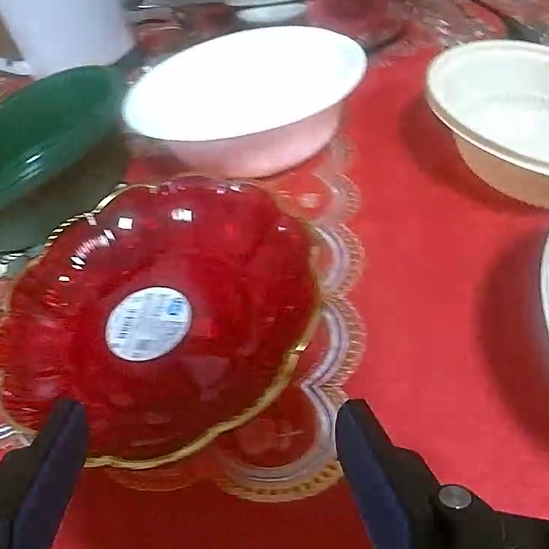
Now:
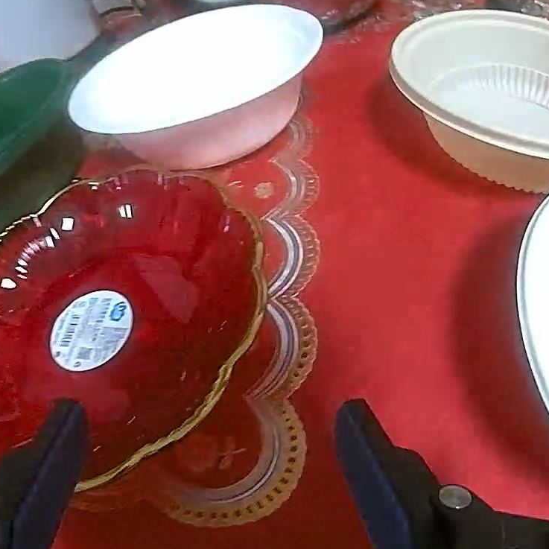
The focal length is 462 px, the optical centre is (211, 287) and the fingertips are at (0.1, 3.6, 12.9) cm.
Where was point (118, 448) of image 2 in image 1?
[174, 434]
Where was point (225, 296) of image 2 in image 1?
[282, 294]
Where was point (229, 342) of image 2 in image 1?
[287, 336]
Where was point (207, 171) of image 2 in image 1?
[258, 181]
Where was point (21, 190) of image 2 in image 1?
[63, 191]
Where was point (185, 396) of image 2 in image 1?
[243, 385]
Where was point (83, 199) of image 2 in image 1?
[139, 201]
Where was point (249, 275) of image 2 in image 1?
[305, 276]
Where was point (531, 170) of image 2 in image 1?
out of view
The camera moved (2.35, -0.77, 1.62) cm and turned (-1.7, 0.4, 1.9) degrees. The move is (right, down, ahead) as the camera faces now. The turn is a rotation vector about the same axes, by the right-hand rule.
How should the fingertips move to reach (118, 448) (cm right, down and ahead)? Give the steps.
In image 1: (174, 434)
Lens distortion: too large to triangulate
Depth ≈ 15.3 cm
Right of the camera ≈ -3.3 cm
Down from the camera ≈ 5.7 cm
From the fingertips = (right, down, depth) − fingertips = (-3.3, 5.7, 15.3) − (0.1, 3.6, 12.9) = (-3.4, 2.1, 2.4) cm
Between the fingers? no
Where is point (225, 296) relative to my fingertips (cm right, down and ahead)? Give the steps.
In image 1: (282, 294)
Lens distortion: small
Corrected for the turn = (282, 294) rotated by (1.7, -0.4, -1.9) degrees = (279, 278)
Parallax in x = 279 − 225 = 54 px
Pixels from centre = 279 − 211 = 68 px
Depth = (focal length × move right − pixels from centre × move ahead) / parallax = (462 × 2.35 − 68 × 1.62) / 54 = (1085.7 − 110.16) / 54 = 975.54 / 54 = 18.1 cm
Right of the camera = (x − centre x) × depth / focal length = (225 − 211) × 18.1 / 462 = 0.5 cm
Down from the camera = (y − centre y) × depth / focal length = (296 − 287) × 18.1 / 462 = 0.4 cm
From the fingertips = (right, down, depth) − fingertips = (0.5, 0.4, 18.1) − (0.1, 3.6, 12.9) = (0.4, -3.2, 5.2) cm
Between the fingers? no
